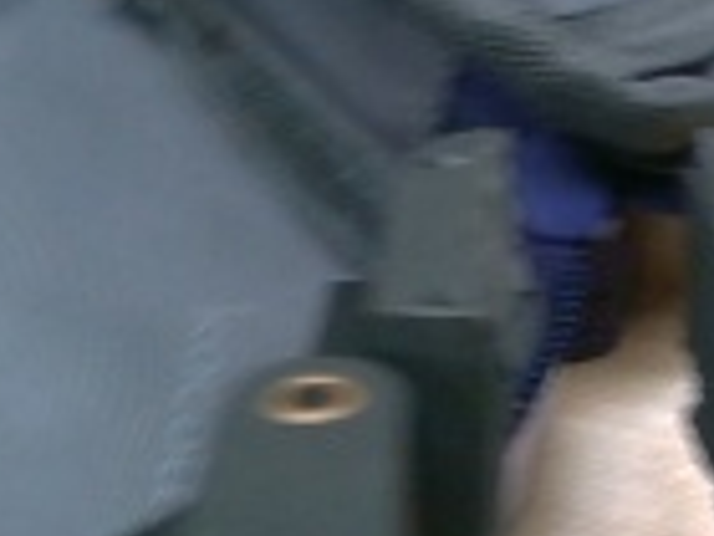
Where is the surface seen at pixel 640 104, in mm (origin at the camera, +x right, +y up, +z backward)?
(25, 14, -95)

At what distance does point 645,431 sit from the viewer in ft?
0.469

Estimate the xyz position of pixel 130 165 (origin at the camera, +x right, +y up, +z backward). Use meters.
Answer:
(-0.030, 0.014, -0.153)

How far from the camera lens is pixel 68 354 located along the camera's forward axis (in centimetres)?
13.3

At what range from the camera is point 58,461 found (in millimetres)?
124

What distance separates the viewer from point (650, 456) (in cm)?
14.2

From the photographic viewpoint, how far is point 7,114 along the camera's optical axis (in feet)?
0.543

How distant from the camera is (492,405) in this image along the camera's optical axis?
0.076m

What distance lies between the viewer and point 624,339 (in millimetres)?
145

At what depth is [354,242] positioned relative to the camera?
138 mm

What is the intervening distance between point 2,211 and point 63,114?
19 millimetres

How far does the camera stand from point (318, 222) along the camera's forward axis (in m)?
0.142

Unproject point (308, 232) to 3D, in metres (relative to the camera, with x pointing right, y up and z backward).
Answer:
(-0.006, 0.005, -0.142)
